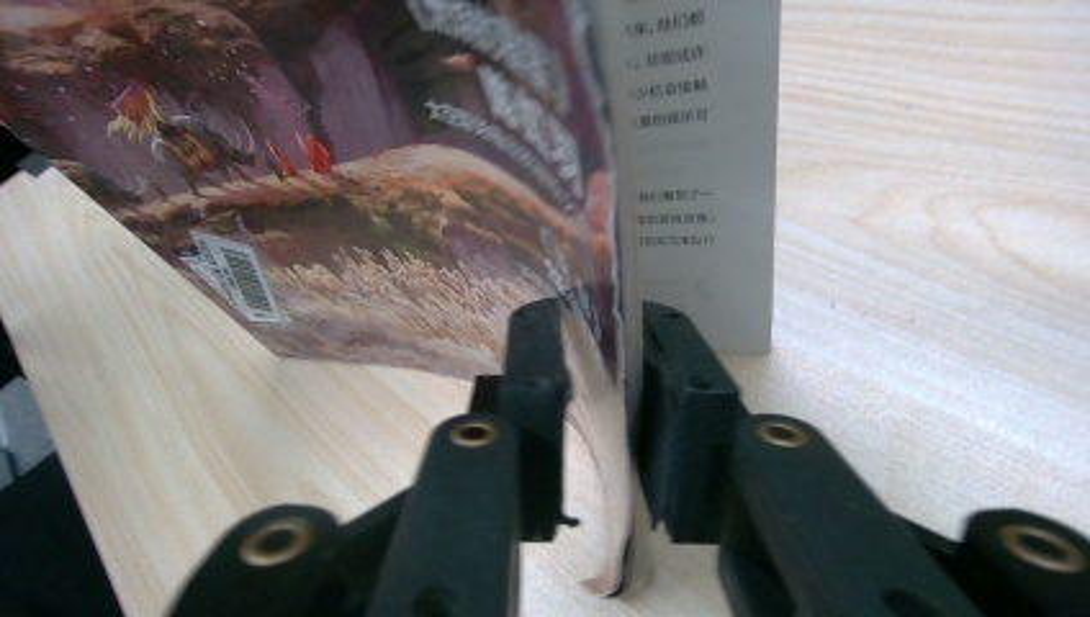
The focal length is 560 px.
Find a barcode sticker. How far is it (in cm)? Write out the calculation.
Pixel: (224, 263)
Opposite edges: (193, 233), (287, 317)
Size in pixels = √((287 − 193)² + (317 − 233)²) = 126 px
Actual size ≈ 3.8 cm
Depth = focal length × actual size ÷ size in pixels = 560 × 3.8 ÷ 126 = 16.9 cm
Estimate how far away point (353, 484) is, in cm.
17.7
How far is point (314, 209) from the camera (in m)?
0.125
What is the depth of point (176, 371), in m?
0.237
